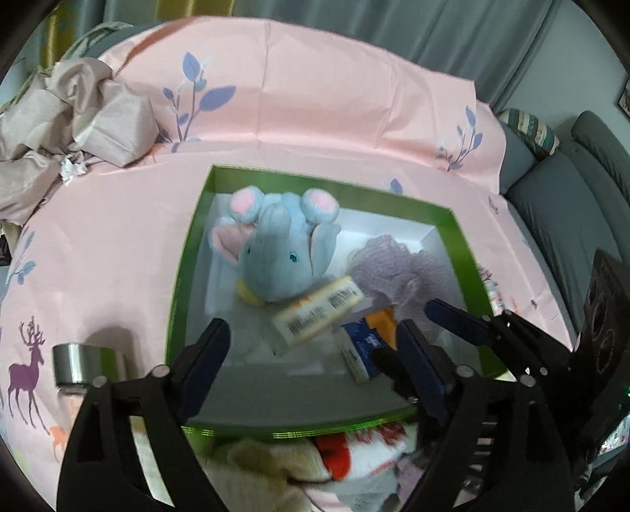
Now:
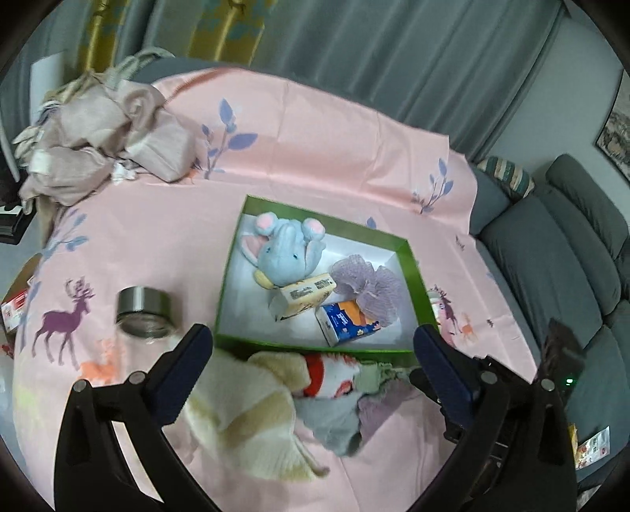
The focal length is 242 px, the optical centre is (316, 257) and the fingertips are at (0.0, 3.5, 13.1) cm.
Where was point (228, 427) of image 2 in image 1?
out of view
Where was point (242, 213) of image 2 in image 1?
[208, 193]
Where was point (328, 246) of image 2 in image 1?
[344, 226]
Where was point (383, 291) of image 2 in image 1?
[429, 290]
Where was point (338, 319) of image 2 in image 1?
[367, 346]
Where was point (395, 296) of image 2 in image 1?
[444, 294]
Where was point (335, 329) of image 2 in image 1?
[364, 363]
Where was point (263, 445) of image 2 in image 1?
out of view
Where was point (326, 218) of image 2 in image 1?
[338, 186]
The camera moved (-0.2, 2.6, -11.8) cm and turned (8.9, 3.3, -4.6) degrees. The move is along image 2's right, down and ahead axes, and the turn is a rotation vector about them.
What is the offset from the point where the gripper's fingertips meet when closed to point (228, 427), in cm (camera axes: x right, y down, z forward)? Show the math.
In image 1: out of view, so can't triangulate
Depth ≈ 13.6 cm
Right of the camera ≈ -6.3 cm
Down from the camera ≈ 12.4 cm
From the fingertips = (right, down, depth) - fingertips = (-6.3, 12.4, 13.6) - (0.0, 3.5, 13.1) = (-6.3, 8.9, 0.5) cm
Would the fingertips close on that exact spot? no
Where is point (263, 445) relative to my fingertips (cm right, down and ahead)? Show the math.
In image 1: out of view, so can't triangulate
Depth ≈ 16.2 cm
Right of the camera ≈ -4.7 cm
Down from the camera ≈ 16.6 cm
From the fingertips = (right, down, depth) - fingertips = (-4.7, 16.6, 16.2) - (0.0, 3.5, 13.1) = (-4.7, 13.1, 3.1) cm
Would the fingertips close on that exact spot? no
